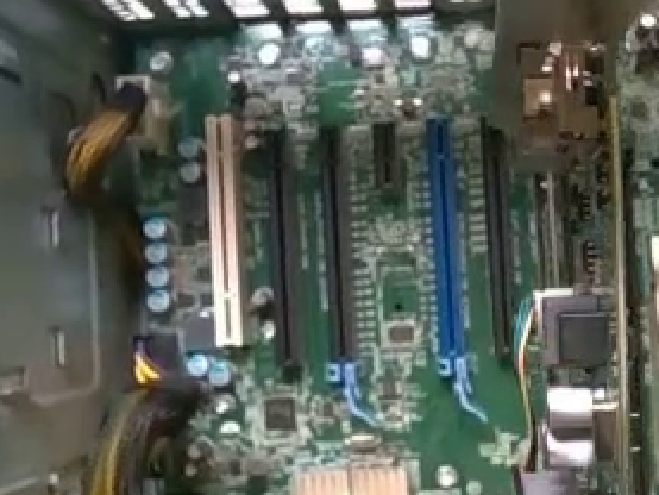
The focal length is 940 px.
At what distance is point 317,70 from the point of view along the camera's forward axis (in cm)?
37.1

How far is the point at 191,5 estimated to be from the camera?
355 mm

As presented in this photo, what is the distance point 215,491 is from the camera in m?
0.365

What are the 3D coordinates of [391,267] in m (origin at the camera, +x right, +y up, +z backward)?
(0.024, -0.008, -0.361)

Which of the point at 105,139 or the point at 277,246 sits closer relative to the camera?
the point at 105,139

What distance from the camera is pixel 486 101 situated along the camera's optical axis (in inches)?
14.17

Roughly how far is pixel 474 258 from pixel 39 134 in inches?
6.15

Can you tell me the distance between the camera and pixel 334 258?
0.361 m

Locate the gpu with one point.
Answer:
[569, 379]

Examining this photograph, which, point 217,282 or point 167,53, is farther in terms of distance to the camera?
point 167,53

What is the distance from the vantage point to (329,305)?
0.359 metres

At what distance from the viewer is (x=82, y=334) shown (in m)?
0.336

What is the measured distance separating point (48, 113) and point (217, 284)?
0.269 ft

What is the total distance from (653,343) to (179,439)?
0.602ft

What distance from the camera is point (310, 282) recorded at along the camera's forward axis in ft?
1.200

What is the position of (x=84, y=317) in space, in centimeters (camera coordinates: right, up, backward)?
(-8.2, -2.4, -33.9)

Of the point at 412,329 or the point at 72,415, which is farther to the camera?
the point at 412,329

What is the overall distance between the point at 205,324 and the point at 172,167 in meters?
0.062
